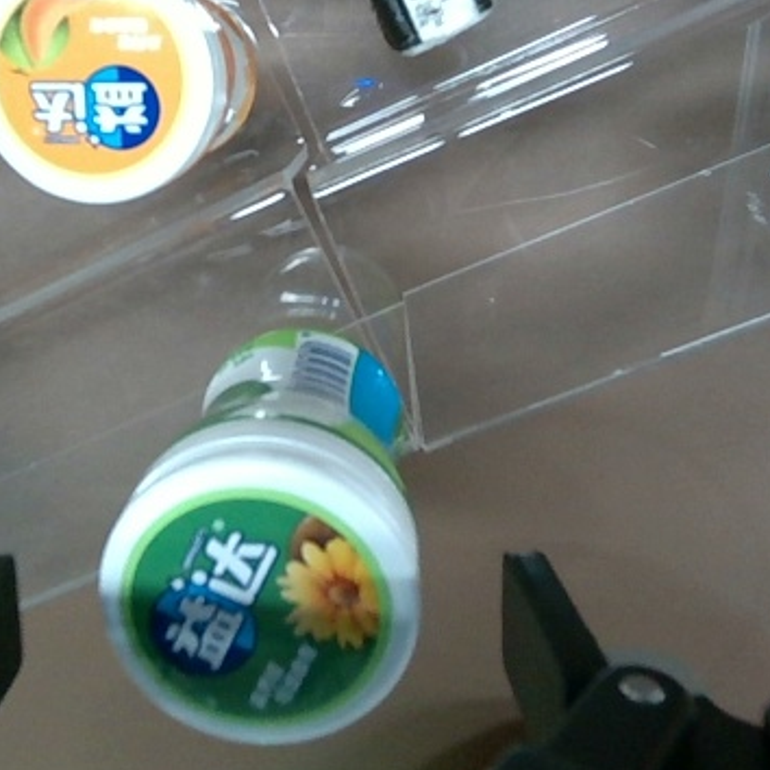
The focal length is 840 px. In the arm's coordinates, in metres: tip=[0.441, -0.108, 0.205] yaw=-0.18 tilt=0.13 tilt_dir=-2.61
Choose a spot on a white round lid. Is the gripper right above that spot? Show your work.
White round lid: pixel (262, 599)
Spot straight below the gripper: (268, 563)
Error right in the image ~ 0.001 m
Error up in the image ~ 0.003 m
Image right, in the arm's axes = (cos(yaw), sin(yaw)) = (cos(-0.18), sin(-0.18)) = (0.984, -0.179)
Image up, in the arm's axes = (-sin(yaw), cos(yaw)) = (0.179, 0.984)
Move = error right * image right + error up * image up = 0.001 * (0.984, -0.179) + 0.003 * (0.179, 0.984) = (0.002, 0.003) m
Target = tip + move = (0.441, -0.108) + (0.002, 0.003) = (0.443, -0.105) m
Distance to move = sqrt(0.002**2 + 0.003**2) = 0.004 m
Lined up (within 0.02 m)? 0.004 < 0.02, so yes
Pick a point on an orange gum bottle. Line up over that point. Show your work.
Orange gum bottle: pixel (107, 77)
Spot straight below the gripper: (268, 563)
Error right in the image ~ -0.040 m
Error up in the image ~ 0.089 m
Image right, in the arm's axes = (cos(yaw), sin(yaw)) = (cos(-0.18), sin(-0.18)) = (0.984, -0.179)
Image up, in the arm's axes = (-sin(yaw), cos(yaw)) = (0.179, 0.984)
Move = error right * image right + error up * image up = -0.040 * (0.984, -0.179) + 0.089 * (0.179, 0.984) = (-0.023, 0.095) m
Target = tip + move = (0.441, -0.108) + (-0.023, 0.095) = (0.418, -0.013) m
Distance to move = sqrt((-0.023)**2 + 0.095**2) = 0.098 m
Lined up already (within 0.02 m)? 0.098 >= 0.02, so no
